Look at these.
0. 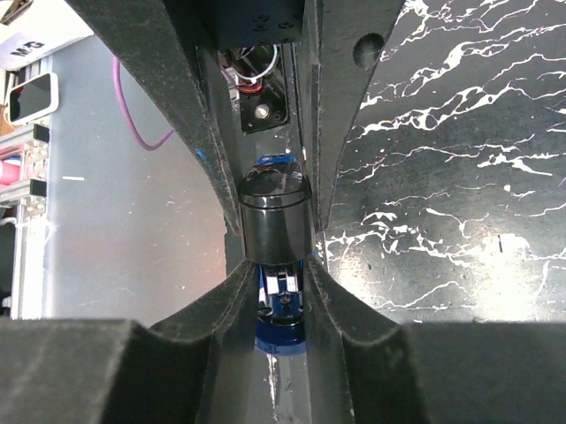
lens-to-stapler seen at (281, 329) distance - 13.8 centimetres
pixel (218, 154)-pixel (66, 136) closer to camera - pixel (218, 154)
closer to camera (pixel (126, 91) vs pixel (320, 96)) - pixel (320, 96)
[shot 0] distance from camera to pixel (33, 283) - 62.2 centimetres
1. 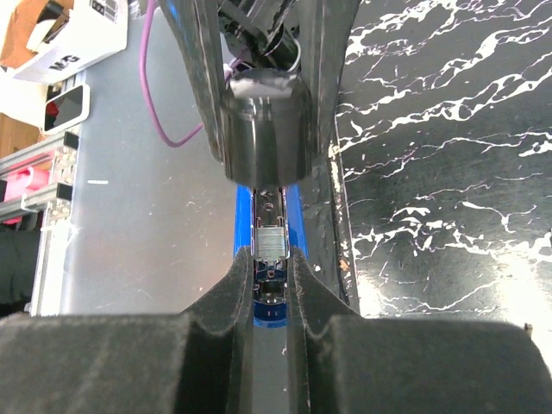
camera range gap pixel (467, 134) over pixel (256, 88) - 25.6 centimetres
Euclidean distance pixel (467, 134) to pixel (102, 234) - 56.2 centimetres
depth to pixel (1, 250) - 72.0 centimetres
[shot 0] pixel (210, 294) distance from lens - 9.6 centimetres
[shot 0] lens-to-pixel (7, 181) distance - 67.2 centimetres
